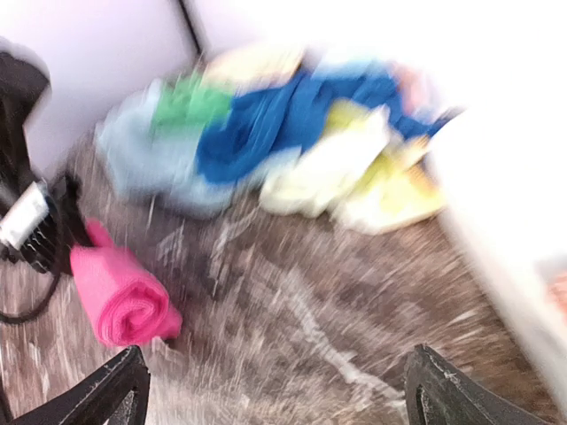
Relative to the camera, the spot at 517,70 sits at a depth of 28.5 cm.
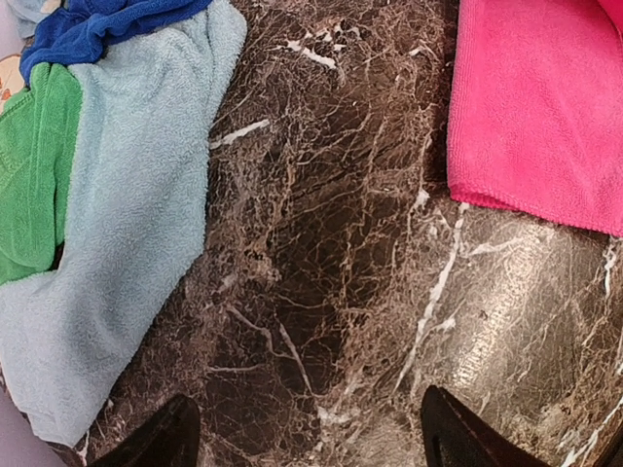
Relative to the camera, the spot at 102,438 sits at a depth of 21.0 cm.
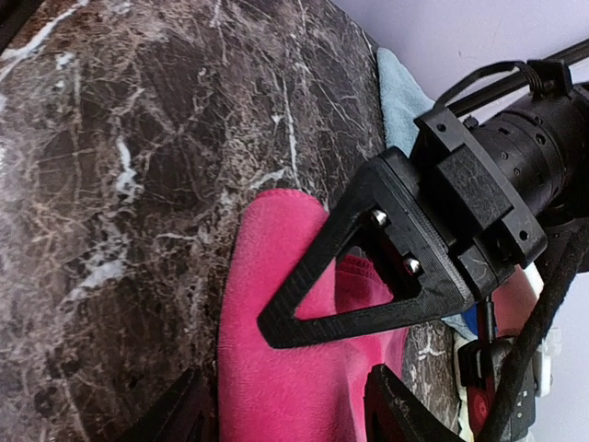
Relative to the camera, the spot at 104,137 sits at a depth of 12.5 cm.
